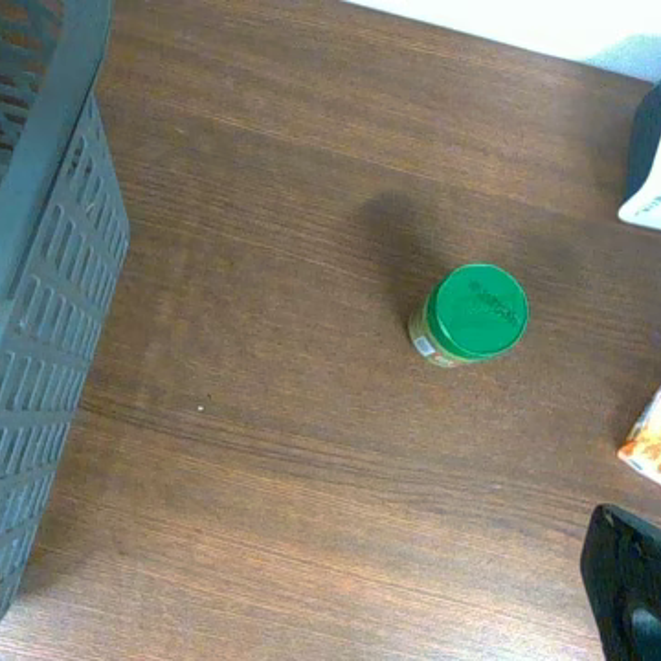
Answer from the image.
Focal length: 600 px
The green-lidded jar located at x=469, y=322 is located 13.8 in from the end effector's fingertips.
